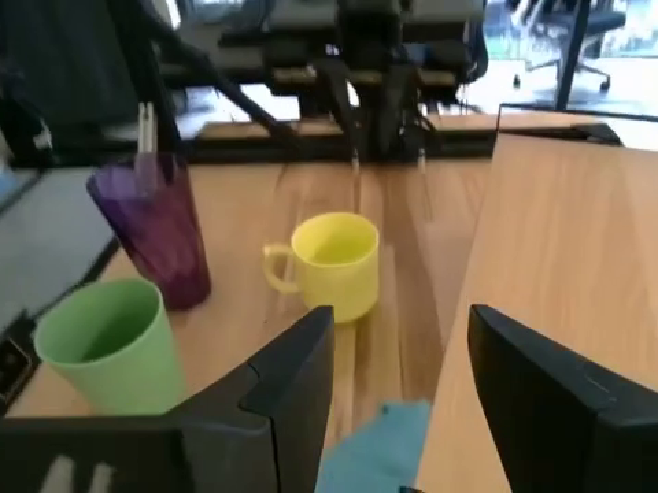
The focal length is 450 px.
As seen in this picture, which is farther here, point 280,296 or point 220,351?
point 280,296

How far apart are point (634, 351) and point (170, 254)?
0.395 m

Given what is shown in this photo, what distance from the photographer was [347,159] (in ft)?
2.424

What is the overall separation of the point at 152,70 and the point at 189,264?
364 millimetres

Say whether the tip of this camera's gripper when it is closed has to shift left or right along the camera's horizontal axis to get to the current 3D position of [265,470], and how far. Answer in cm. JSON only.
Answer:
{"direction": "left", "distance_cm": 2.7}

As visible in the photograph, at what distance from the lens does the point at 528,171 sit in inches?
15.56

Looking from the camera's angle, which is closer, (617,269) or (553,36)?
(617,269)

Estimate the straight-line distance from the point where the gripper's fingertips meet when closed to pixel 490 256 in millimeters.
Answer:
228

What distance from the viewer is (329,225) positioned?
46.3 cm

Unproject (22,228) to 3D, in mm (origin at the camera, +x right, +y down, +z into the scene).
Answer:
(-1489, -90, 2283)

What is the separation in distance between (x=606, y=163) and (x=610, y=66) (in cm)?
354.7

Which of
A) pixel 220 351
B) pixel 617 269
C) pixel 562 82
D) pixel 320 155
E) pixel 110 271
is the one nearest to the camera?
pixel 617 269

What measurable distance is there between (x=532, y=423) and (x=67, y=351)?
1.204 ft

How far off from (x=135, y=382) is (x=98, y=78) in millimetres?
2895

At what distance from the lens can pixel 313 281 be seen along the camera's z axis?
0.431 metres

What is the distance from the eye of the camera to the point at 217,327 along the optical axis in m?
0.481

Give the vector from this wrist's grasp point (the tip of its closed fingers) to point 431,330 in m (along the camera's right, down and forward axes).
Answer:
(0.086, 0.068, 0.342)

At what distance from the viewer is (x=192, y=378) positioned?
43.3cm

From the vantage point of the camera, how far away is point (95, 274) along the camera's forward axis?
1.868ft

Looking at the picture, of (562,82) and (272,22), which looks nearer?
(272,22)

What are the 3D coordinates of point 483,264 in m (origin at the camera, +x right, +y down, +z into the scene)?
(0.110, 0.013, 0.308)

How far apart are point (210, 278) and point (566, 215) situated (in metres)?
0.379

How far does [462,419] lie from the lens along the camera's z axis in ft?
0.729

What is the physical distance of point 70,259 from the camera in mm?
2053

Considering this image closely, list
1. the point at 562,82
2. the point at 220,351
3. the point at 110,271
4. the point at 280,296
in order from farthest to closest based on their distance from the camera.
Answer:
1. the point at 562,82
2. the point at 110,271
3. the point at 280,296
4. the point at 220,351

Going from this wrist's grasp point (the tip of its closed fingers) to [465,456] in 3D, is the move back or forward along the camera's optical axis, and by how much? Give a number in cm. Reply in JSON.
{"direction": "forward", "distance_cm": 9.9}

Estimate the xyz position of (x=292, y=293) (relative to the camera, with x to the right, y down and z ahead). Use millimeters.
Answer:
(-40, 54, 511)
